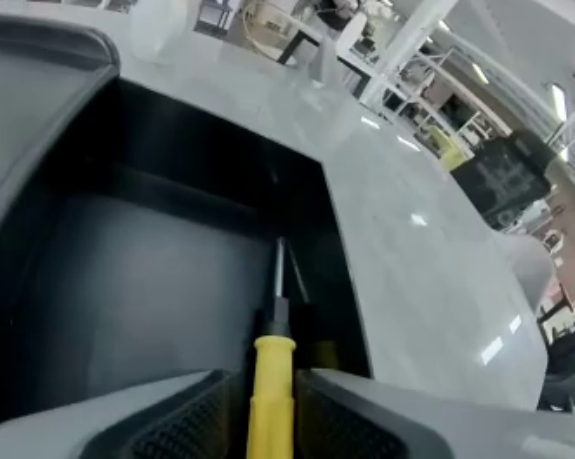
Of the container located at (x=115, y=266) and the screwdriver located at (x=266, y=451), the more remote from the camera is the container.
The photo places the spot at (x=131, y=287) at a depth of 11.1 centimeters.
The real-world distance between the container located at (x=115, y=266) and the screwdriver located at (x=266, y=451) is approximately 10.5 centimeters.
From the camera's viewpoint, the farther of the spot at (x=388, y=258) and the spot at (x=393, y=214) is the spot at (x=393, y=214).
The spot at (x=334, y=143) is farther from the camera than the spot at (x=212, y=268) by 21.2 centimeters.
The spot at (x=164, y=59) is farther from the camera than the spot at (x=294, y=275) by 9.4 centimeters.
